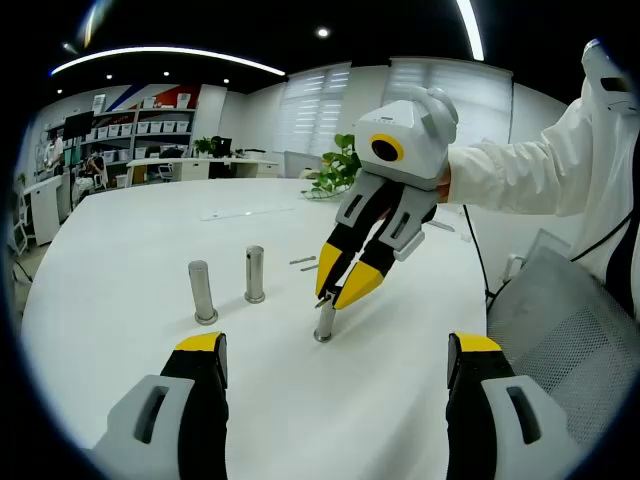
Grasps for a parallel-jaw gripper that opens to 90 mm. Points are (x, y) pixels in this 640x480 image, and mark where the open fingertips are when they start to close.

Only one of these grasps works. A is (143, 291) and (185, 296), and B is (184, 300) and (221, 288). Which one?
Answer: B

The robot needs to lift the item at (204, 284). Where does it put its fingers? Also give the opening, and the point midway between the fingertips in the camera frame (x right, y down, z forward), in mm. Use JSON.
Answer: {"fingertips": [[178, 297], [224, 285]], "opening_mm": 51, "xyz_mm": [-128, 46, 174]}

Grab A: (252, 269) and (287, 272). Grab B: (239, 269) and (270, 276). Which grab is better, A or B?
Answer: B

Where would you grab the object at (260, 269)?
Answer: [[236, 273], [272, 274]]

